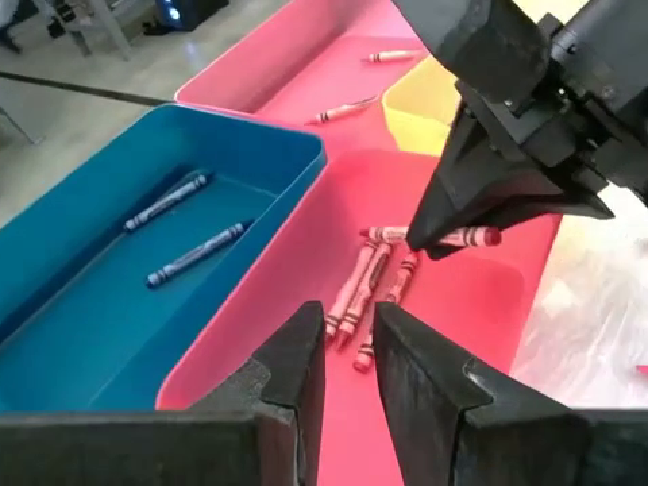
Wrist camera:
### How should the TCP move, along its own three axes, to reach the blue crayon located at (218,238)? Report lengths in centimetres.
7.7 cm left, then 4.9 cm down, then 21.1 cm forward

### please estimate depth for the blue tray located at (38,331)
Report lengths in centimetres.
~31.7 cm

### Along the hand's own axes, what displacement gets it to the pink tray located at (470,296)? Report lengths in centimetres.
8.6 cm right, then 6.0 cm down, then 13.7 cm forward

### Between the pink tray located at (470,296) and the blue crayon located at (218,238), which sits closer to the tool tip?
the pink tray

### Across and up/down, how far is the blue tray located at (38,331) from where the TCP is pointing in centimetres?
20.7 cm left, then 11.0 cm down

